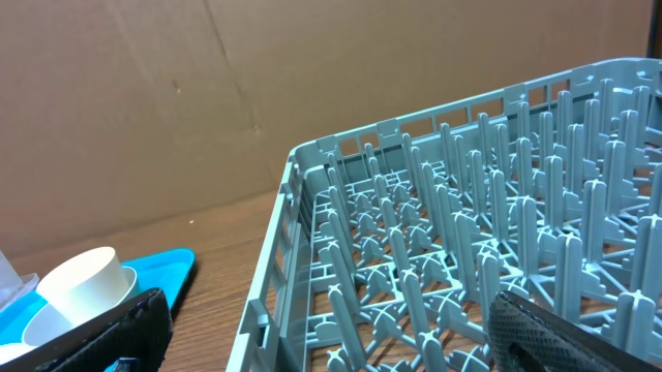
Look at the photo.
How far in the gripper's pointing direction does the cup at (84, 284) lie beyond the fingertips? Answer in inches. Answer: 7.9
How far do the fingertips need to slide left or right to match up with the dish rack at (467, 248)? Answer in inches. Positive means left. Answer: -4.6
What lateral correction lines the TCP up with the cup at (84, 284)? Answer in inches. Count left as positive. Answer: 10.2
